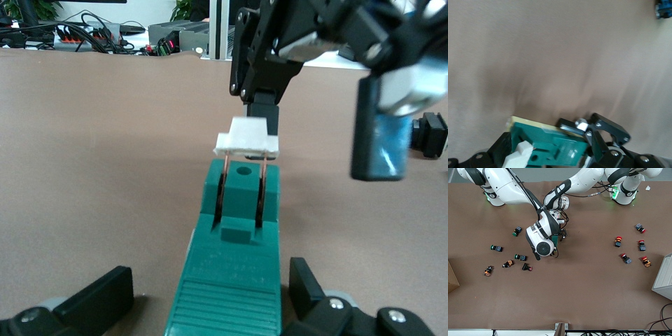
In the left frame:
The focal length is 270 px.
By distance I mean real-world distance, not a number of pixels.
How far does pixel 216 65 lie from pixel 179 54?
132 millimetres

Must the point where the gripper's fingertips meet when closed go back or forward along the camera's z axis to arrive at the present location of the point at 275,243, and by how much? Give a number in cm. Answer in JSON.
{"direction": "back", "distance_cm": 2.9}

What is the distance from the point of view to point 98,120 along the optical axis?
1.065 ft

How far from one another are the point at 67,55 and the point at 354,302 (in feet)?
2.39

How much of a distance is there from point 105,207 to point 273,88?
0.15 m

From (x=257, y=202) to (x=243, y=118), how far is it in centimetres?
6.9

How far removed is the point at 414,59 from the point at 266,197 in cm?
8.6

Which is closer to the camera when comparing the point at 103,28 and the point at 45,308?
the point at 45,308

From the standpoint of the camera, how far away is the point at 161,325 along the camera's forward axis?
13.0cm

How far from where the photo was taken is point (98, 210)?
194 mm

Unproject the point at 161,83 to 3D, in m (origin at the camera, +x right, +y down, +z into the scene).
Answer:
(-0.110, -0.149, 0.461)

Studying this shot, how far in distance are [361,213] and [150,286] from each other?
158 millimetres

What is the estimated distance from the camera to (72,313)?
101 millimetres

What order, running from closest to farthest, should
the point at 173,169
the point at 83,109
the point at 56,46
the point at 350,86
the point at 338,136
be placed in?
the point at 173,169 → the point at 338,136 → the point at 83,109 → the point at 350,86 → the point at 56,46

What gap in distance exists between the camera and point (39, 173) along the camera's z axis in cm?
22.9

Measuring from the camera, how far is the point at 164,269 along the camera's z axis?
156 mm

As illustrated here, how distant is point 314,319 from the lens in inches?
3.70

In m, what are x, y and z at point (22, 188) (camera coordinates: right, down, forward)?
(-0.160, 0.014, 0.211)

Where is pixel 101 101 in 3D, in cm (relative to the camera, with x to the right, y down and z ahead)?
(-17.4, -9.7, 37.7)

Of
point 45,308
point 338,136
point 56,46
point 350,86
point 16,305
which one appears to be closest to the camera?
point 45,308

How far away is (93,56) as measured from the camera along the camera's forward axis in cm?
62.5

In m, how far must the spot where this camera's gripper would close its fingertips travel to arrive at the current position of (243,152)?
0.08

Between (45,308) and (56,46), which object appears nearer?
(45,308)

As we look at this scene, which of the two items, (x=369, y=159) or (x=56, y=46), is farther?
(x=56, y=46)

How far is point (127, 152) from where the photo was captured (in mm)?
265

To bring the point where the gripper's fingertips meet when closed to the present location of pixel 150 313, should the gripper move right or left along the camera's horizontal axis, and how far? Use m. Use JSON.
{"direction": "left", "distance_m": 0.027}

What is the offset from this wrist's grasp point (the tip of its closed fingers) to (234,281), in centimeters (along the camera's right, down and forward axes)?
(1.4, -1.5, -4.9)
